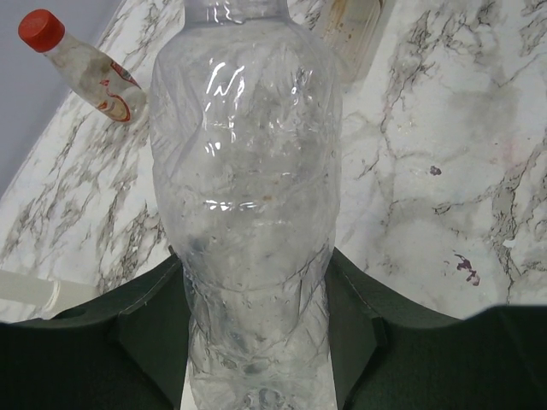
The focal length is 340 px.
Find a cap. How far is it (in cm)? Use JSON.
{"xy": [40, 29], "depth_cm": 32.8}
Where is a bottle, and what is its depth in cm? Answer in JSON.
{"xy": [96, 77], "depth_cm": 40.1}
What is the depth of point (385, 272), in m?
0.268
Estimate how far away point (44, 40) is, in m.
0.334
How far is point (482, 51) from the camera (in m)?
0.292
